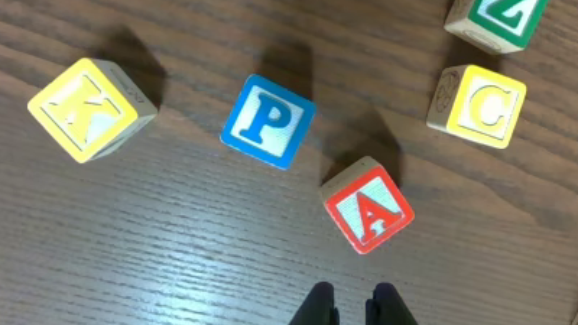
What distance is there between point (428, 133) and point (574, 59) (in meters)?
0.085

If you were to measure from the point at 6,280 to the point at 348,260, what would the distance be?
6.16 inches

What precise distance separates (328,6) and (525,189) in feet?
0.442

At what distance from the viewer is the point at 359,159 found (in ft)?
0.737

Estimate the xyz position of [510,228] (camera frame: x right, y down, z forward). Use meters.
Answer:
(0.114, 0.034, 0.231)

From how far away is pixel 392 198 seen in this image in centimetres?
19.6

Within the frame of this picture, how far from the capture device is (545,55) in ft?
0.717

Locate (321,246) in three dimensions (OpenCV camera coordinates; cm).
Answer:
(1.7, 4.1, 23.0)

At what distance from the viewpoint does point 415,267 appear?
233 mm

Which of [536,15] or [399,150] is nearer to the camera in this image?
[536,15]

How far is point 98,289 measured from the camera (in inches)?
9.13

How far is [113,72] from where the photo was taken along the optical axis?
200 millimetres

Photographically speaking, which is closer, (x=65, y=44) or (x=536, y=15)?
(x=536, y=15)

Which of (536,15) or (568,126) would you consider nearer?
(536,15)

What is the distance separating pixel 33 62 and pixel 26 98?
0.016 m

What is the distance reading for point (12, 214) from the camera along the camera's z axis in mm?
226

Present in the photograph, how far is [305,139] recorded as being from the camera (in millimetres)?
223

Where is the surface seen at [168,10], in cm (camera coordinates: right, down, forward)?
(-5.3, -6.8, 21.5)

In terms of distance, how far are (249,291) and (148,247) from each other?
5.1 cm

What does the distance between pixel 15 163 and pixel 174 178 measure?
6.8 cm

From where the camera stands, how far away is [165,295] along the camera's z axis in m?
0.233
